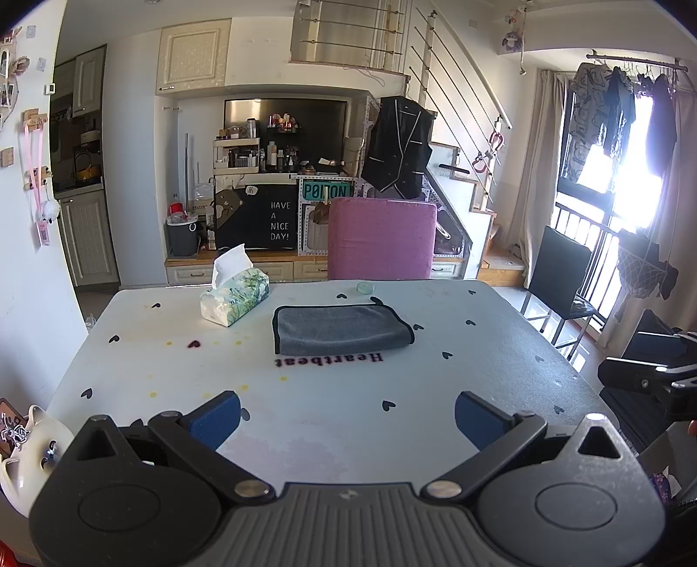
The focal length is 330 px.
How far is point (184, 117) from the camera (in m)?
1.928
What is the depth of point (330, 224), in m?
2.045
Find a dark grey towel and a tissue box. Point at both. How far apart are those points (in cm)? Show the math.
Dark grey towel: at (323, 329), depth: about 71.5 cm
Tissue box: at (245, 290), depth: about 73.0 cm
Gap across the image: about 20.5 cm
Depth gap = 73.0 - 71.5 = 1.5 cm
Distance = sqrt(gap across the image^2 + depth gap^2) = sqrt(20.5^2 + 1.5^2) = 20.6 cm
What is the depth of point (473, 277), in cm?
270.6
